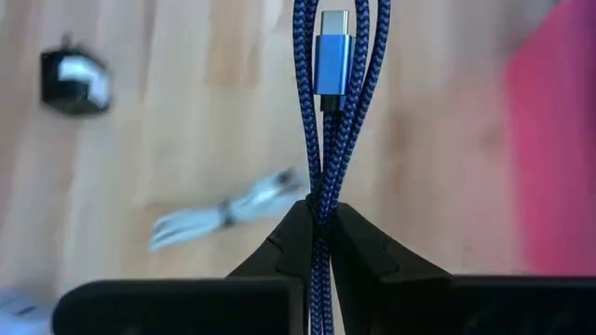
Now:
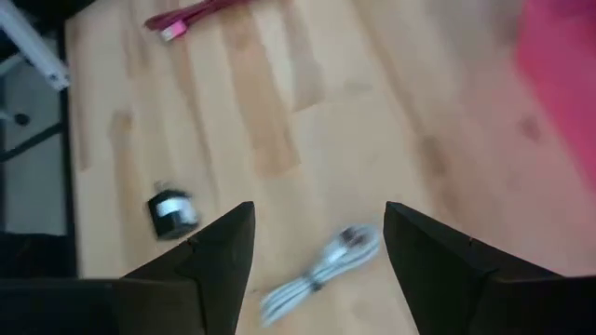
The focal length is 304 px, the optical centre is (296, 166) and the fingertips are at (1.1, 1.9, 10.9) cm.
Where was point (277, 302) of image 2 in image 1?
[174, 227]
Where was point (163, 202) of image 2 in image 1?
[68, 61]
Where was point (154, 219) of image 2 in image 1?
[45, 77]
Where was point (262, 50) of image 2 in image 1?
out of view
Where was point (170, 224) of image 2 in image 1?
[70, 94]
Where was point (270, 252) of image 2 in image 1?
[189, 169]
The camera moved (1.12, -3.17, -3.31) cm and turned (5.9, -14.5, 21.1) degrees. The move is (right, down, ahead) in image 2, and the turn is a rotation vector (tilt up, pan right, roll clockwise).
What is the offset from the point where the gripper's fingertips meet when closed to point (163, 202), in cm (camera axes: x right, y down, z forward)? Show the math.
Same point in image 1: (68, 61)
Lens distortion: small
Corrected for the turn = (68, 61) rotated by (-5.9, 14.5, -21.1) degrees = (159, 168)
Parallax in y = 168 - 202 = -34 px
Pixels from centre = 168 - 166 = 2 px
Depth = (focal length · move down - pixels from centre · move ahead) / parallax = (304 · (-3.17) - 2 · (-3.31)) / (-34) = (-963.68 - (-6.62)) / (-34) = -957.06 / (-34) = 28.1 cm
Right of the camera = (x - centre x) · depth / focal length = (163 - 296) · 28.1 / 304 = -12.3 cm
Down from the camera = (y - centre y) · depth / focal length = (202 - 166) · 28.1 / 304 = 3.3 cm
From the fingertips = (right, down, depth) - fingertips = (-12.3, 3.3, 28.1) - (1.1, 1.9, 10.9) = (-13.4, 1.4, 17.2) cm
If I closed now, would that point be between the fingertips? no
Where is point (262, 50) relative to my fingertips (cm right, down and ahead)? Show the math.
Same point in image 1: out of view, so can't triangulate
Depth ≈ 30.6 cm
Right of the camera = (x - centre x) · depth / focal length = (262 - 296) · 30.6 / 304 = -3.4 cm
Down from the camera = (y - centre y) · depth / focal length = (50 - 166) · 30.6 / 304 = -11.7 cm
From the fingertips = (right, down, depth) - fingertips = (-3.4, -11.7, 30.6) - (1.1, 1.9, 10.9) = (-4.5, -13.6, 19.7) cm
If I closed now, would that point be between the fingertips? no
